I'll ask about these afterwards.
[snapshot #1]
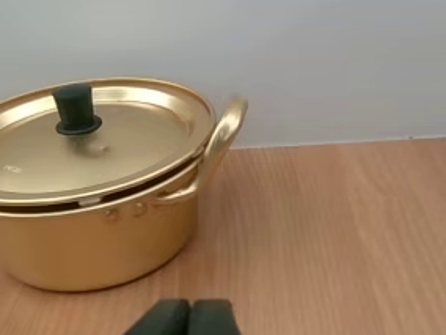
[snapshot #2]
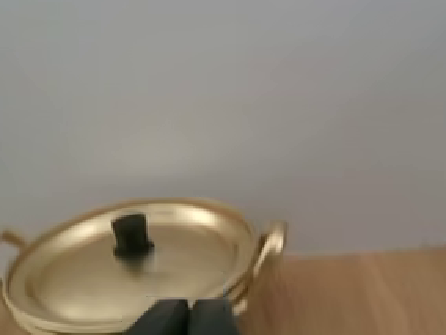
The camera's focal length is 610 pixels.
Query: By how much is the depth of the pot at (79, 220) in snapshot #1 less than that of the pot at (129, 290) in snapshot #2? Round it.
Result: 8 cm
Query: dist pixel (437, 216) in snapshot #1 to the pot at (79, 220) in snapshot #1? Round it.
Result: 23 cm
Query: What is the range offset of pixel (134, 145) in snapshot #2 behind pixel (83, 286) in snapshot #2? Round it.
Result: 8 cm
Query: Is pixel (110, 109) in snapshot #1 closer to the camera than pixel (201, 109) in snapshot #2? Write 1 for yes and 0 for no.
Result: 1
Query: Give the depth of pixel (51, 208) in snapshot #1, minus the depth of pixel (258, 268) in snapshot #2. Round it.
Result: -9 cm
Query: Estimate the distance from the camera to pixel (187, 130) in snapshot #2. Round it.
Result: 49 cm
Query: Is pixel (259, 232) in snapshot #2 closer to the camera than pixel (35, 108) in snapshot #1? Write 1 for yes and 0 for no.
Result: 0
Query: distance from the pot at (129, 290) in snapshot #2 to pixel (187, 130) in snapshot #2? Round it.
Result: 14 cm
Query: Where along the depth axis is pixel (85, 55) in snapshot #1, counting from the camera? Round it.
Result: 47 cm
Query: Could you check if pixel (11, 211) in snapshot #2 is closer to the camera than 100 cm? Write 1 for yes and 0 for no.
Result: 1
